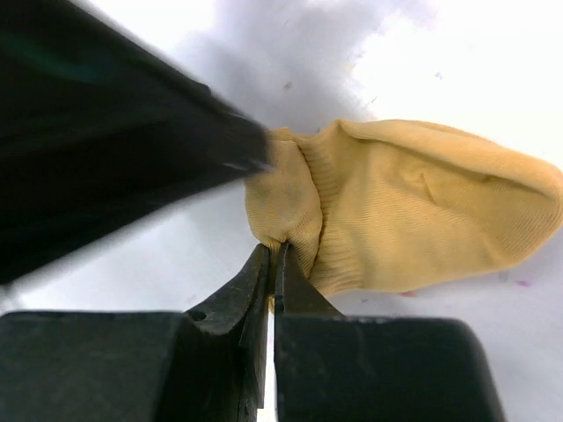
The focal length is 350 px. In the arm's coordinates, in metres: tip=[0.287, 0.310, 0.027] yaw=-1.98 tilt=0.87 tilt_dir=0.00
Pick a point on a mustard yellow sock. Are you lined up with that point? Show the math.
Mustard yellow sock: pixel (388, 206)
Going straight down, the gripper lands at: (293, 245)
Gap right in the picture ≈ 0.046 m
Gap up in the picture ≈ 0.022 m
Picture right, in the arm's axes = (cos(yaw), sin(yaw)) = (cos(-1.98), sin(-1.98)) = (-0.398, -0.917)
Picture up, in the arm's axes = (-sin(yaw), cos(yaw)) = (0.917, -0.398)
Move = gap right * picture right + gap up * picture up = 0.046 * (-0.398, -0.917) + 0.022 * (0.917, -0.398) = (0.002, -0.051) m
Goal = tip + move = (0.287, 0.310) + (0.002, -0.051) = (0.289, 0.259) m
Length of the move = sqrt(0.002^2 + (-0.051)^2) = 0.051 m
Lined up (within 0.02 m)? 0.051 >= 0.02, so no
